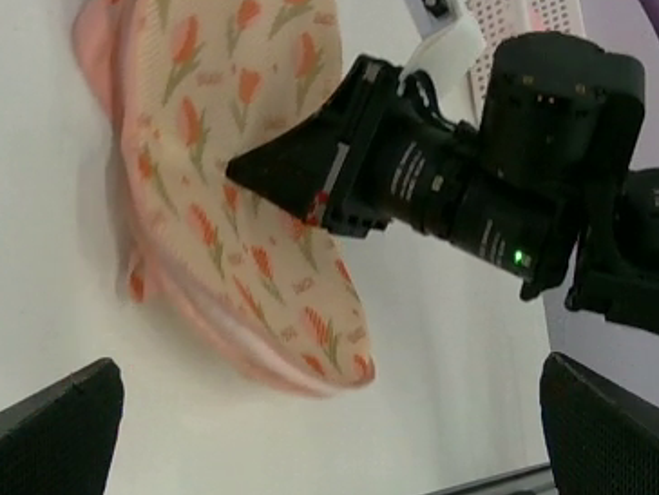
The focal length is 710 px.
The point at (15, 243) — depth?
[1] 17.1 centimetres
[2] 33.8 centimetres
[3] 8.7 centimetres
[2]

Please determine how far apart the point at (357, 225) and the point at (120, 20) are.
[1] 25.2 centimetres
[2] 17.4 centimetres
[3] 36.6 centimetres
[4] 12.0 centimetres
[2]

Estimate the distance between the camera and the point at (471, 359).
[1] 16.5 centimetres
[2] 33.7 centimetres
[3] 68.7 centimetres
[3]

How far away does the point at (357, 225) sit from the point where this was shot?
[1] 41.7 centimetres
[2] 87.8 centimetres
[1]

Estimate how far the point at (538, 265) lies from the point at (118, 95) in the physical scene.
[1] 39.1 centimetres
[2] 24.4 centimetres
[2]

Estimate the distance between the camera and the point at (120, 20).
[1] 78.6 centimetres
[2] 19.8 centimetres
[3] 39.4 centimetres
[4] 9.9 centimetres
[3]

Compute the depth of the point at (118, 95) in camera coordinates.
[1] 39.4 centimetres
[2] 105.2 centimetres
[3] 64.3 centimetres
[1]

